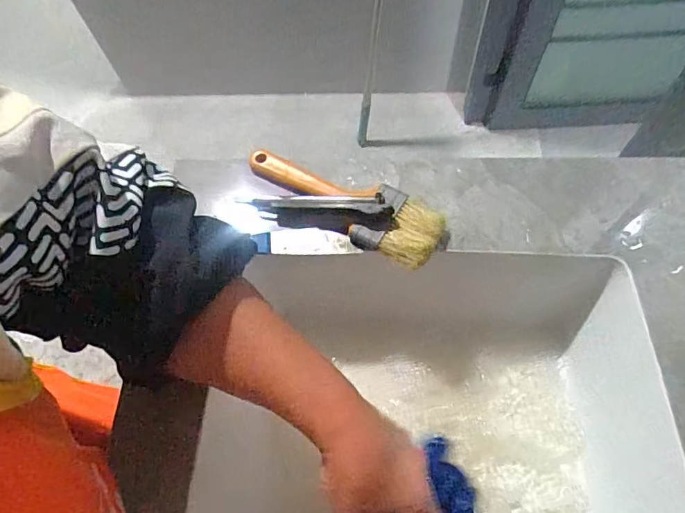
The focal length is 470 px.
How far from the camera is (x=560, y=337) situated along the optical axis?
0.44 metres

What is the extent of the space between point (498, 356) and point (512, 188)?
6.32 inches

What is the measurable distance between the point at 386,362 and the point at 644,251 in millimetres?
239

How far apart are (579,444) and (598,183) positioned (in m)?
0.23

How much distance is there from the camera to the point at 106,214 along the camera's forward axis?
0.741ft

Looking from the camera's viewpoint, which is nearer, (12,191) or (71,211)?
(12,191)

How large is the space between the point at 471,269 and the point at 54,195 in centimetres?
35.7

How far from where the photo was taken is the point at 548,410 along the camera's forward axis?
0.43 m

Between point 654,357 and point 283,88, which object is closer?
point 654,357

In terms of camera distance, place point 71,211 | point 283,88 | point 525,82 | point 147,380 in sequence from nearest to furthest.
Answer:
1. point 71,211
2. point 147,380
3. point 525,82
4. point 283,88

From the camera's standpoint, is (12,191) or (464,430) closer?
(12,191)

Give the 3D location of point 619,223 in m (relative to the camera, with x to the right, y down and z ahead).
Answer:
(0.229, -0.027, 0.386)

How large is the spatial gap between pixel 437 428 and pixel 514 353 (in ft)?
0.33

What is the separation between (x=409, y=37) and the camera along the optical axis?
4.395ft

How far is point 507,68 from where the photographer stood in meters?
1.28

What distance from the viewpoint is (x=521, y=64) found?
125.0cm

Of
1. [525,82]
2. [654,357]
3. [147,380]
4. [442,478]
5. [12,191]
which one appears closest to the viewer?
[12,191]

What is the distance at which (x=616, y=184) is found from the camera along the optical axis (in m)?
0.40

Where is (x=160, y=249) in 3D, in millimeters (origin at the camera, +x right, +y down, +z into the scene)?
(-98, -4, 251)

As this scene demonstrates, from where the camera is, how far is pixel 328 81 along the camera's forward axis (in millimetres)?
1541

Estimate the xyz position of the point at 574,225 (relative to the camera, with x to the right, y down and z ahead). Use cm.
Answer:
(19.1, -2.5, 38.6)

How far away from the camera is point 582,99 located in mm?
1296

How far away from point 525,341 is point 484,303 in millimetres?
52
